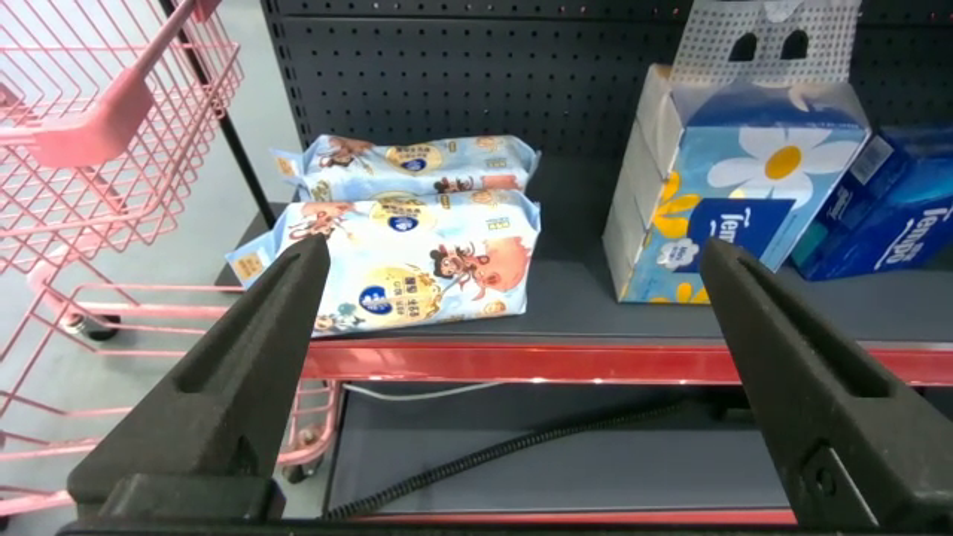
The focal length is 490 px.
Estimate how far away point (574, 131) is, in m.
0.630
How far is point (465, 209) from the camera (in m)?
0.425
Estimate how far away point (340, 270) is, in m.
0.398
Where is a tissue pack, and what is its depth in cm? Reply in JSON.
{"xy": [432, 253], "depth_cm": 40.0}
